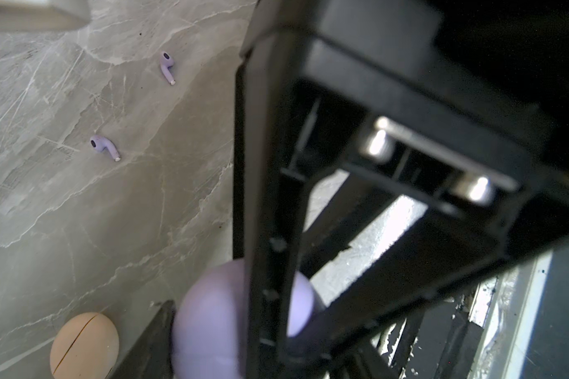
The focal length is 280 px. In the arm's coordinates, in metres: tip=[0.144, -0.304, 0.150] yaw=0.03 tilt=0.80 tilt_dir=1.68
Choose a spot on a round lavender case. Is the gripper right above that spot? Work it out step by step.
Round lavender case: pixel (212, 328)
Spot straight below the gripper: (251, 318)
Gap right in the image ~ -0.009 m
Gap up in the image ~ 0.001 m
Image right, in the arm's axes = (cos(yaw), sin(yaw)) = (cos(0.03), sin(0.03)) = (1.000, 0.030)
Image up, in the arm's axes = (-sin(yaw), cos(yaw)) = (-0.030, 1.000)
Move = gap right * image right + gap up * image up = -0.009 * (1.000, 0.030) + 0.001 * (-0.030, 1.000) = (-0.009, 0.001) m
Target = tip + move = (0.144, -0.304) + (-0.009, 0.001) = (0.135, -0.303) m
Distance to move = sqrt((-0.009)**2 + 0.001**2) = 0.009 m
Lined up (within 0.02 m)? 0.009 < 0.02, so yes
